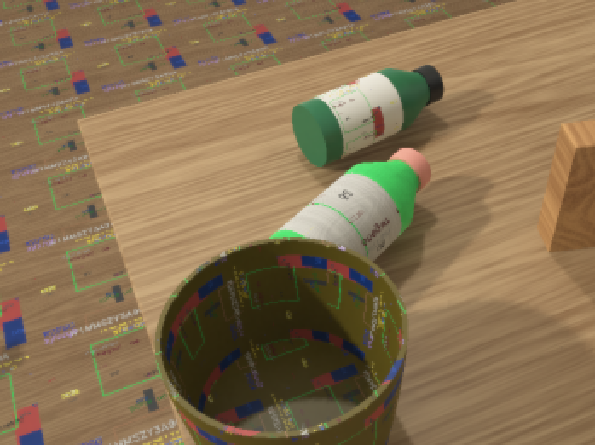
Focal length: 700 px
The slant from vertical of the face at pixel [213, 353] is 6 deg.
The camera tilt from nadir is 47 deg.
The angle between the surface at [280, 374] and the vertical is 90 deg.
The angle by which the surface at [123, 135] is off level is 0 deg.
